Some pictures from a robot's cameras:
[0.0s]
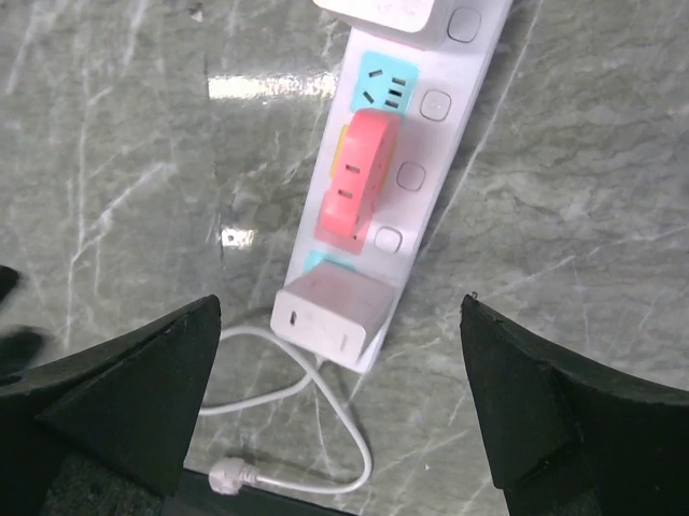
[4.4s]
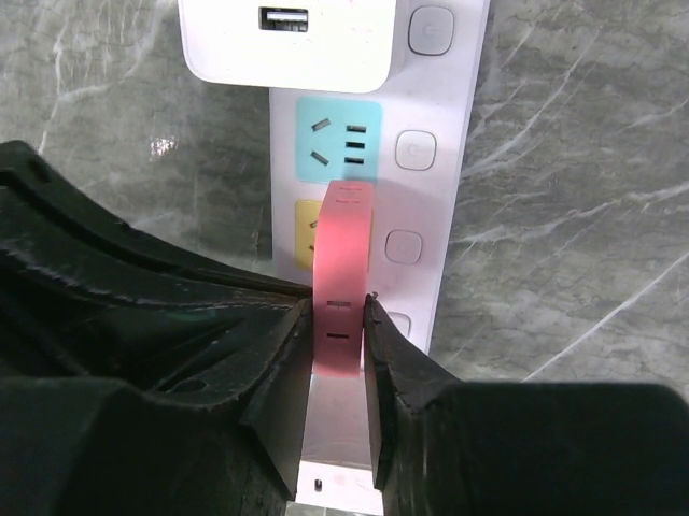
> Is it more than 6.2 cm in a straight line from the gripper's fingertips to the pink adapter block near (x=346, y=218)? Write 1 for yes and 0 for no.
0
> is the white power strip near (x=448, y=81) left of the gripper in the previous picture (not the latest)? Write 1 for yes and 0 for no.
0
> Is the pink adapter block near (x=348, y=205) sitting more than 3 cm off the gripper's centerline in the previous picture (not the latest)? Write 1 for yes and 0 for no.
0
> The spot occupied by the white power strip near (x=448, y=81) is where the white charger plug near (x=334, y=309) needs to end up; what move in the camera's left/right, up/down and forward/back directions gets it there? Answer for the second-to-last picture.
Right by 6.2 cm, up by 12.3 cm, back by 0.0 cm
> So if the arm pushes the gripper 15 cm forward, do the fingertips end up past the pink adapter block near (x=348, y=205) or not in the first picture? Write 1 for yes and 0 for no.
1
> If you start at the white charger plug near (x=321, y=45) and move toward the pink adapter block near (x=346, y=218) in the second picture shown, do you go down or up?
Down
